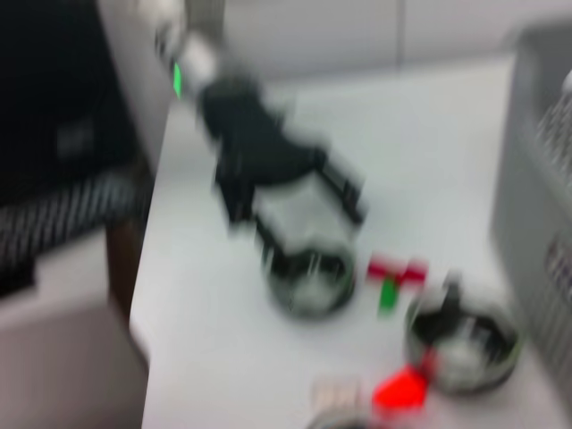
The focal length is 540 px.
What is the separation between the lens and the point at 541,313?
38.4 centimetres

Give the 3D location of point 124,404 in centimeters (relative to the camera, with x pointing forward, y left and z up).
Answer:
(95.5, 29.2, -32.9)

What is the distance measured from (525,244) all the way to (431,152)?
0.218 meters

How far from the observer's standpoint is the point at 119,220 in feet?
2.797

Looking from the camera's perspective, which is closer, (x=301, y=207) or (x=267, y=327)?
(x=267, y=327)

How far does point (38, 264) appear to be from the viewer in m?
0.822

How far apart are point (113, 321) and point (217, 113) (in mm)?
527

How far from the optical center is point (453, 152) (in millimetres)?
589

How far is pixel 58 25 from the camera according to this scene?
2.170 feet

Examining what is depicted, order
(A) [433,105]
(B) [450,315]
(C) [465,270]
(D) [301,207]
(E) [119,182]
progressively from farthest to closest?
(E) [119,182] > (A) [433,105] > (D) [301,207] > (C) [465,270] > (B) [450,315]

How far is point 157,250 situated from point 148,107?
37.3 centimetres

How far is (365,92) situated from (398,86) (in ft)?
0.142

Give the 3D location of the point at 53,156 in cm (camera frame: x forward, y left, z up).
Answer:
(76.1, 33.2, 8.3)

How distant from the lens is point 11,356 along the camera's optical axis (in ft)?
2.693

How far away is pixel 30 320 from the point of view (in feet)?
2.554

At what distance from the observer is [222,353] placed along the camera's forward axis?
42.5 centimetres

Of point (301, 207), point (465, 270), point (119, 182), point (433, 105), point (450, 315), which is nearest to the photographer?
point (450, 315)

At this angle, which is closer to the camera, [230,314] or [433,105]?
[230,314]

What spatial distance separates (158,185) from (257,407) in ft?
0.971

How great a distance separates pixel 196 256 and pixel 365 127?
0.869ft

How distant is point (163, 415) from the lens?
0.393 metres

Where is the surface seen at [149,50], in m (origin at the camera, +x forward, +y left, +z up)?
(0.758, 0.197, 0.231)

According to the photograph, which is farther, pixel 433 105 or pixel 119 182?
pixel 119 182
